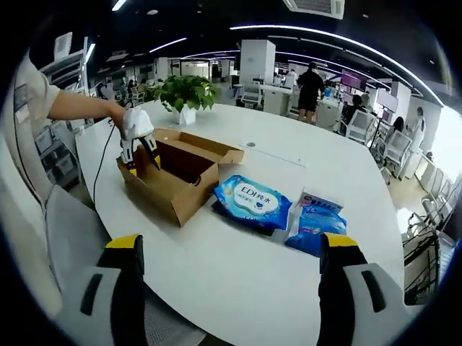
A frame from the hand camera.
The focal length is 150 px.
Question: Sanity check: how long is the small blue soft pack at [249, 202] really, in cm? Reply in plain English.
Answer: That's around 17.4 cm.

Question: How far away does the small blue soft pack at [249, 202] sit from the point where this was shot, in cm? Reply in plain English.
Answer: The depth is 33.3 cm.

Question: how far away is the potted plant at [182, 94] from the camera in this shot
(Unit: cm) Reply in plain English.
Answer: Somewhere near 68.8 cm.

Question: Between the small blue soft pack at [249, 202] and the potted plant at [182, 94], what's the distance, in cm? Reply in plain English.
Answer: Around 65.6 cm, point to point.

